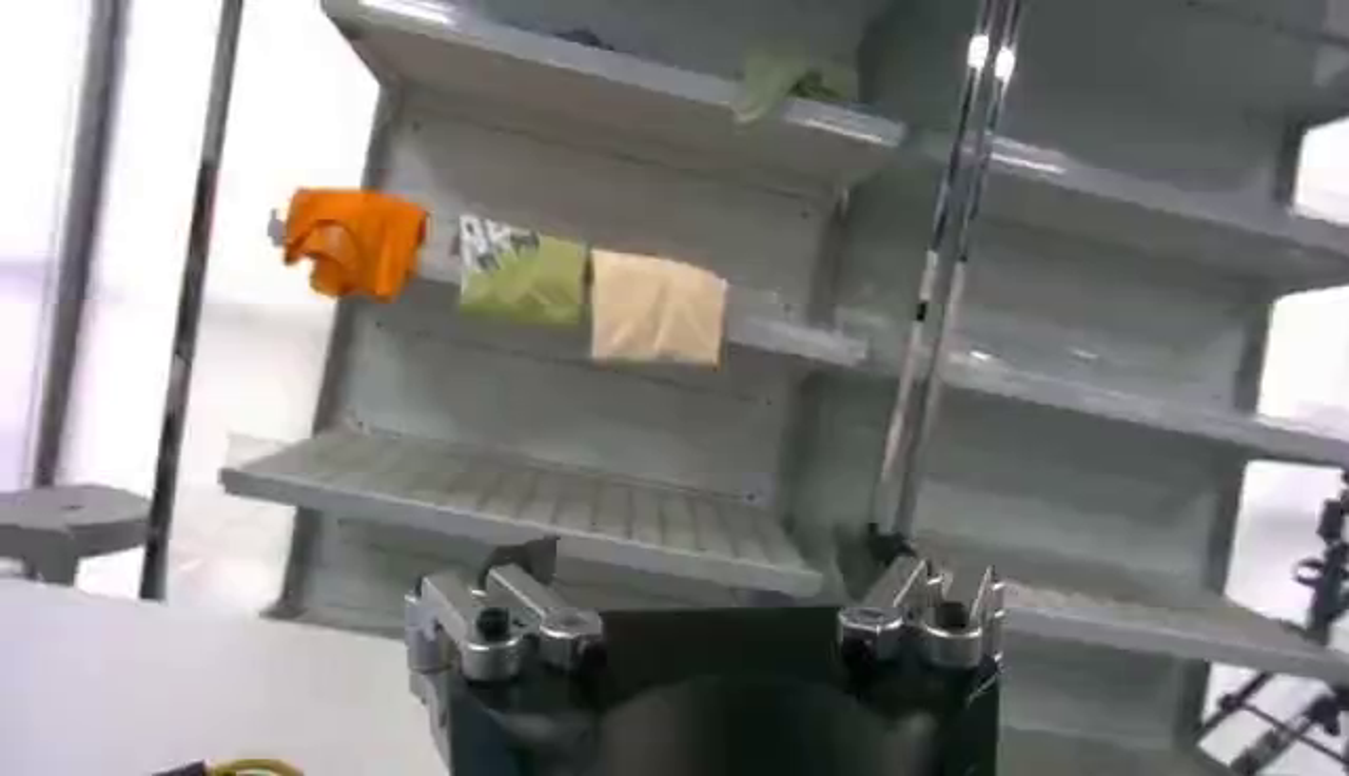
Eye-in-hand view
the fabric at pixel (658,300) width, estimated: 19.0 centimeters
